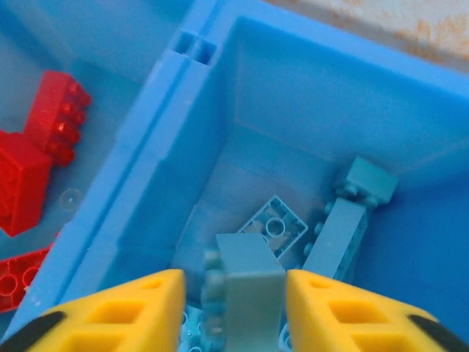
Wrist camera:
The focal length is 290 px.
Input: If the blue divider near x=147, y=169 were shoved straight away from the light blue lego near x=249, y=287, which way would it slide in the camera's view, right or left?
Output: Left.
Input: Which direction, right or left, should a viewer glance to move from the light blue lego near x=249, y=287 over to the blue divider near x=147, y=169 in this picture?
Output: Left.
